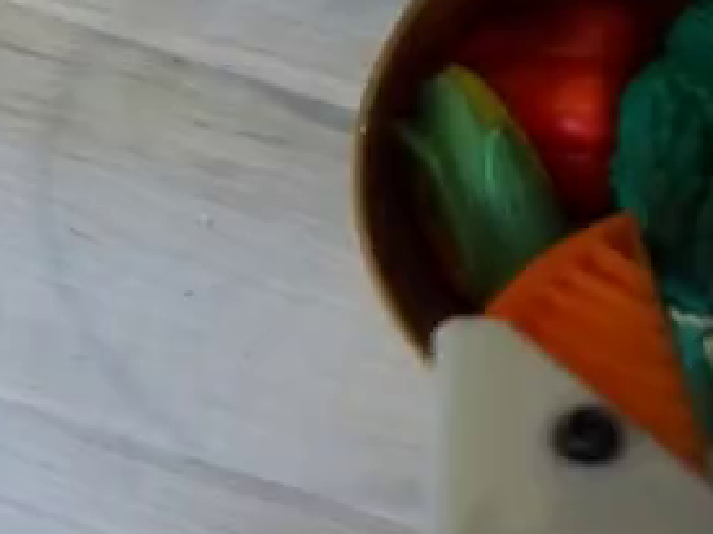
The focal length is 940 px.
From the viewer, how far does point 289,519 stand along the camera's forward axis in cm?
35.5

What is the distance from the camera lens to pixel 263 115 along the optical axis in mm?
334

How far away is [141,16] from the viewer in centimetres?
33.6

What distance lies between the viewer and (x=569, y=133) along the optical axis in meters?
0.251

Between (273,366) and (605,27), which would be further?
(273,366)

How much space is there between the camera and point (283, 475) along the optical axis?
352mm

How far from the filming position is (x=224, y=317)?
34.7 cm

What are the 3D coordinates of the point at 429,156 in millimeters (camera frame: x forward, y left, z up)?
(249, -19, 29)

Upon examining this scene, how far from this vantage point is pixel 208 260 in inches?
13.58

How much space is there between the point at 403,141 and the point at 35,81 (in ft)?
0.521

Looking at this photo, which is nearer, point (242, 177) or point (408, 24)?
point (408, 24)

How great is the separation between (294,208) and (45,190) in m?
0.089

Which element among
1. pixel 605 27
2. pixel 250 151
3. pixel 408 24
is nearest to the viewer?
pixel 408 24

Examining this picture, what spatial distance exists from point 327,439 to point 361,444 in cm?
1.2

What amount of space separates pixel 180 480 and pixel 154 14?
0.548ft

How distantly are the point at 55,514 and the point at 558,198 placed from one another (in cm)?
22.5

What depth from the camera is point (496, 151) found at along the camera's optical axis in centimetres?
23.9

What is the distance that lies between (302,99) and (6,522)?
0.626 ft

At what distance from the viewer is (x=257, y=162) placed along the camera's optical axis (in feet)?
1.104

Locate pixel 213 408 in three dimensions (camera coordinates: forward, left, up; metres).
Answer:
(0.353, 0.050, -0.050)

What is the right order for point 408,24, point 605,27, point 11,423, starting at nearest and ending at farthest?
point 408,24 < point 605,27 < point 11,423

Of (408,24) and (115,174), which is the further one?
(115,174)

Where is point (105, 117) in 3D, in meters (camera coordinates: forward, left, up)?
(0.343, 0.087, 0.053)
